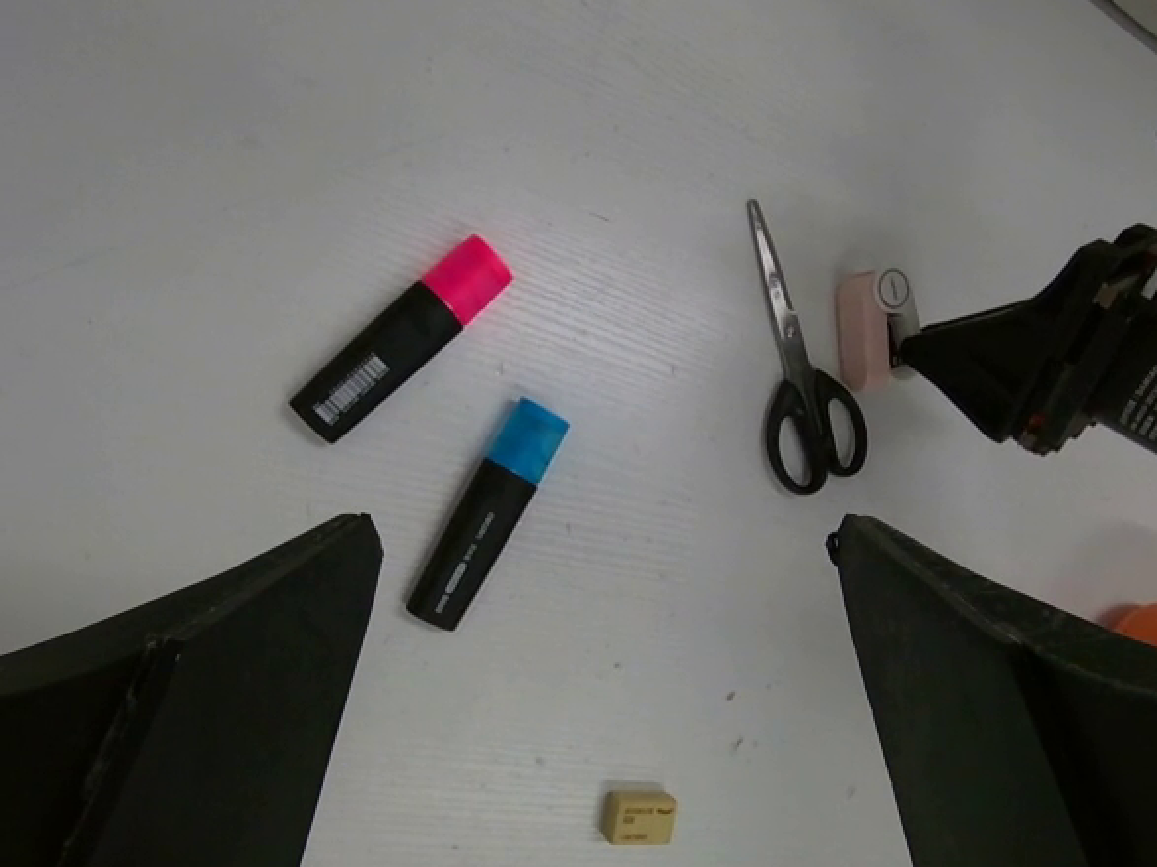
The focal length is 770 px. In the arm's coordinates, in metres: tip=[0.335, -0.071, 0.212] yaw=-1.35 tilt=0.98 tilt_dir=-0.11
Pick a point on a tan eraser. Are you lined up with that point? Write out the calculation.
Tan eraser: at (637, 818)
Going straight down, the gripper lands at: (417, 490)
Offset right in the picture: about 0.102 m
Offset up in the picture: about -0.160 m
Picture right, in the arm's axes = (cos(yaw), sin(yaw)) = (cos(-1.35), sin(-1.35)) = (0.219, -0.976)
Picture up, in the arm's axes = (-sin(yaw), cos(yaw)) = (0.976, 0.219)
Move = offset right * picture right + offset up * picture up = 0.102 * (0.219, -0.976) + (-0.160) * (0.976, 0.219) = (-0.134, -0.135) m
New position = tip + move = (0.335, -0.071) + (-0.134, -0.135) = (0.201, -0.206) m
Distance to move = sqrt((-0.134)^2 + (-0.135)^2) = 0.190 m
Lined up (within 0.02 m)? 0.190 >= 0.02, so no
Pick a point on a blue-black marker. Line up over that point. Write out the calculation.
Blue-black marker: at (493, 505)
Going straight down, the gripper lands at: (417, 490)
Offset right in the picture: about 0.030 m
Offset up in the picture: about -0.007 m
Picture right, in the arm's axes = (cos(yaw), sin(yaw)) = (cos(-1.35), sin(-1.35)) = (0.219, -0.976)
Picture up, in the arm's axes = (-sin(yaw), cos(yaw)) = (0.976, 0.219)
Move = offset right * picture right + offset up * picture up = 0.030 * (0.219, -0.976) + (-0.007) * (0.976, 0.219) = (0.000, -0.031) m
New position = tip + move = (0.335, -0.071) + (0.000, -0.031) = (0.335, -0.102) m
Distance to move = sqrt(0.000^2 + (-0.031)^2) = 0.031 m
Lined up before moving (within 0.02 m)? 0.031 >= 0.02, so no
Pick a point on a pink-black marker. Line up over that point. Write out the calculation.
Pink-black marker: at (440, 306)
Going straight down, the gripper lands at: (417, 490)
Offset right in the picture: about 0.007 m
Offset up in the picture: about 0.076 m
Picture right, in the arm's axes = (cos(yaw), sin(yaw)) = (cos(-1.35), sin(-1.35)) = (0.219, -0.976)
Picture up, in the arm's axes = (-sin(yaw), cos(yaw)) = (0.976, 0.219)
Move = offset right * picture right + offset up * picture up = 0.007 * (0.219, -0.976) + 0.076 * (0.976, 0.219) = (0.076, 0.010) m
New position = tip + move = (0.335, -0.071) + (0.076, 0.010) = (0.411, -0.061) m
Distance to move = sqrt(0.076^2 + 0.010^2) = 0.077 m
Lined up before moving (within 0.02 m)? 0.077 >= 0.02, so no
